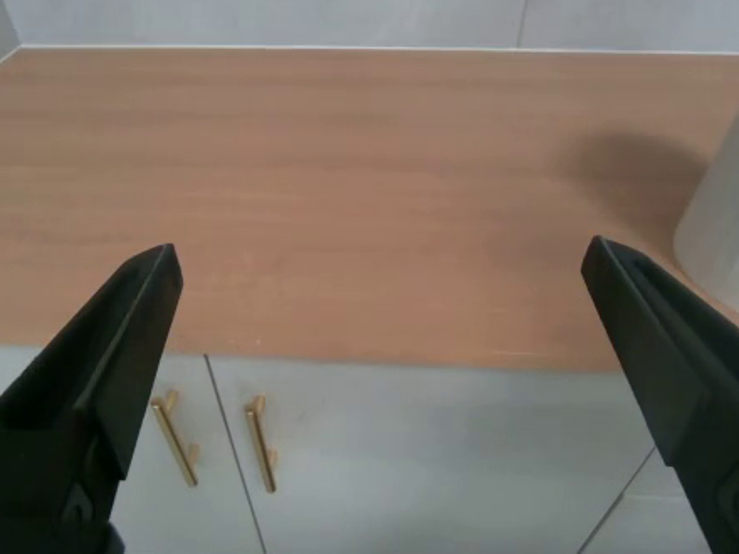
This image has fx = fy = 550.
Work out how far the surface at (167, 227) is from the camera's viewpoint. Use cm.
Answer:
49cm.
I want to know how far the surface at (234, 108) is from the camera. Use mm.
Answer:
660mm.
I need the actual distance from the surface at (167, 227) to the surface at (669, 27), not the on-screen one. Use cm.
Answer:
75cm.
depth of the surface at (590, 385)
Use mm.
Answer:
410mm.
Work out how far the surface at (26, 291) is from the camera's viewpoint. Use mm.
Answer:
424mm.
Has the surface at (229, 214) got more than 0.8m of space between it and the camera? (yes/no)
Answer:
No.
